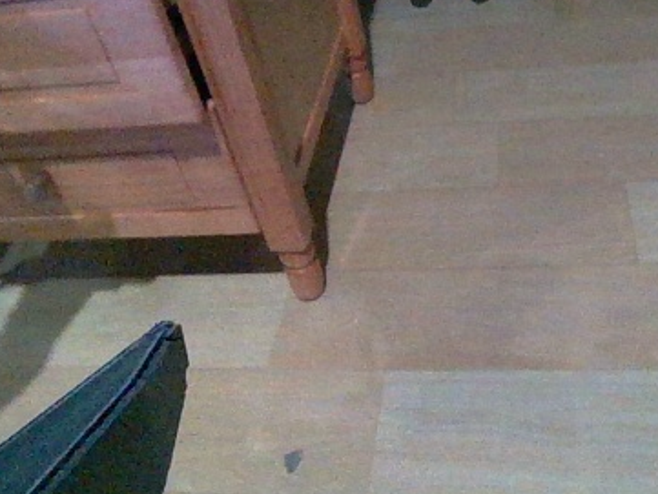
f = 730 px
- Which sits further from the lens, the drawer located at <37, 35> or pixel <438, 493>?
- Pixel <438, 493>, by depth.
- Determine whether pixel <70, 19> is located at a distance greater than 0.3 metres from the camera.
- yep
